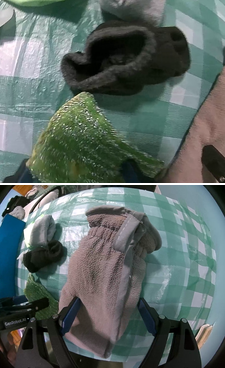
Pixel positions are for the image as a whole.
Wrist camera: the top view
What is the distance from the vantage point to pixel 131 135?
0.345 ft

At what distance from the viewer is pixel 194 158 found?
12.1 cm

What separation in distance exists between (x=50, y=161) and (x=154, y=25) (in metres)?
0.110

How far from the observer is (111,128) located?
0.310ft

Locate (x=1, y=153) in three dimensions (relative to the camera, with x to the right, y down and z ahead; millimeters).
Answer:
(-74, 40, 82)

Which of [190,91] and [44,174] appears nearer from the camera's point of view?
[44,174]

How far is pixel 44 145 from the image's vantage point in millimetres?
79

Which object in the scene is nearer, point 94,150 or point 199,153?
point 94,150

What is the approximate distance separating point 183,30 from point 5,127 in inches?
5.84

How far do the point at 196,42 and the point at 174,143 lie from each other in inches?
3.29

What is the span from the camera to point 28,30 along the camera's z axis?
85mm

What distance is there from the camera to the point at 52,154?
0.081m

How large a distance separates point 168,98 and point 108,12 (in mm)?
72

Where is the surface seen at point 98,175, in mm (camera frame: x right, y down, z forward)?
(-7, 53, 91)

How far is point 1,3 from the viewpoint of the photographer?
3.08 inches

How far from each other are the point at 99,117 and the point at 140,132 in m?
0.033

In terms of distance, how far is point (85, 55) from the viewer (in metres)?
0.089

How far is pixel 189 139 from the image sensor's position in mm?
119

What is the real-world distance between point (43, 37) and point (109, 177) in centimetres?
9.9

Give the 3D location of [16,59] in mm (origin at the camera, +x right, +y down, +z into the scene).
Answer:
(-57, -22, 84)

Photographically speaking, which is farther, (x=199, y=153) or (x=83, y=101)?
(x=199, y=153)
